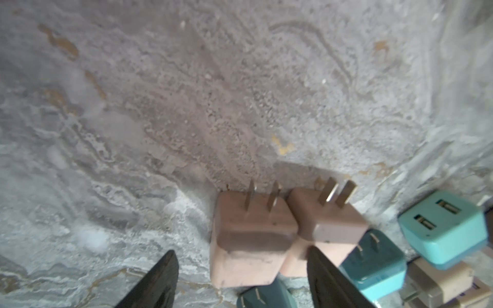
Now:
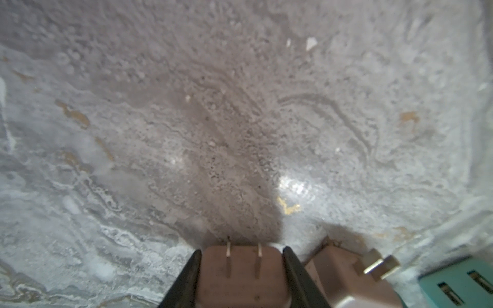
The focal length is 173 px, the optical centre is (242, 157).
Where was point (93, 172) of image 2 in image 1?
[83, 114]
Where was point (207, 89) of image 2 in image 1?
[202, 14]
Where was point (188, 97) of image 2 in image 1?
[183, 23]
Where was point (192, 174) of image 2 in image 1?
[189, 113]
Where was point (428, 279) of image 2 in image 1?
[406, 214]
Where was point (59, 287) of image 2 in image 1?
[43, 267]
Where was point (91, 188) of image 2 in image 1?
[80, 134]
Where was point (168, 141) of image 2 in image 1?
[164, 74]
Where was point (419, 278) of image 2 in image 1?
[398, 216]
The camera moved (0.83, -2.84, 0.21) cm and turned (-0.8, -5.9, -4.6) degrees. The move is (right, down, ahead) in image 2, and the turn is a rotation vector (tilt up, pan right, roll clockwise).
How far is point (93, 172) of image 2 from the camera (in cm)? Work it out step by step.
Same point in image 1: (83, 114)
Lens distortion: small
With the camera's turn undone = (83, 114) rotated by (0.8, 5.9, 4.6) degrees = (116, 104)
Disparity in y = 104 - 172 = -68 px
Pixels from centre = 104 - 157 = -53 px
Depth = (focal length * move down - pixels from centre * move ahead) / disparity = (173 * (-2.84) - (-53) * 0.21) / (-68) = (-491.32 - (-11.13)) / (-68) = -480.19 / (-68) = 7.1 cm
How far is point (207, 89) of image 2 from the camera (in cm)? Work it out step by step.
Same point in image 1: (202, 14)
Lens distortion: small, but non-square pixels can throw off triangulation
Depth: about 6.2 cm
